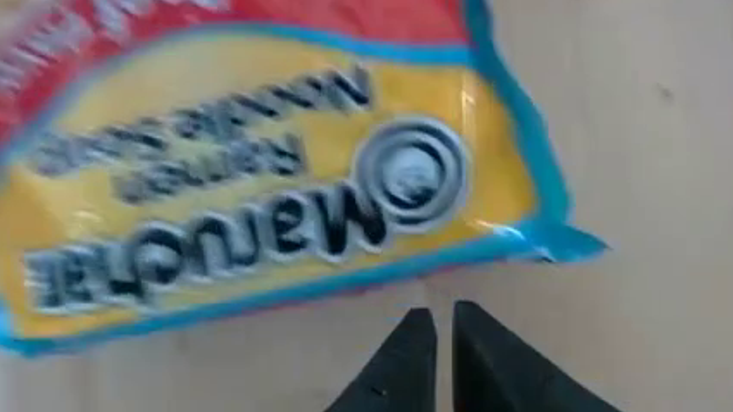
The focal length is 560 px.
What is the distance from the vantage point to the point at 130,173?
4.15 inches

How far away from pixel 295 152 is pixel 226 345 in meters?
0.062

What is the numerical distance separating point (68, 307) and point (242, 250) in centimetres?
3.6

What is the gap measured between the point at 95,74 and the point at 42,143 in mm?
17

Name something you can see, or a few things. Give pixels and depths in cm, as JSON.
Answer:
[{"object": "loose packet", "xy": [263, 137], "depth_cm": 10.4}]

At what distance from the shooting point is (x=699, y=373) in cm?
13.3

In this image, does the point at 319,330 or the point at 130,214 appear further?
the point at 319,330

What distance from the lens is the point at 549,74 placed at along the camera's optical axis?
5.45 inches

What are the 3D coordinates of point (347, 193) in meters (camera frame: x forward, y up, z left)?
(0.103, 0.002, 0.003)

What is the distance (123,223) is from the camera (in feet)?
0.346

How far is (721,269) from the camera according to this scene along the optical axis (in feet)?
0.440

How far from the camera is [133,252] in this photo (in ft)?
0.346

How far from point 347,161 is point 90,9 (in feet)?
0.184

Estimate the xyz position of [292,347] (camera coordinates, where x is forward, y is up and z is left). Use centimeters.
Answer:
(13.9, -3.6, 1.9)

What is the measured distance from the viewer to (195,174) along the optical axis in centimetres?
10.4

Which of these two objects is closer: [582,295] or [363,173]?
[363,173]

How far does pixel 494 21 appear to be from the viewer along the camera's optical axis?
0.140 metres
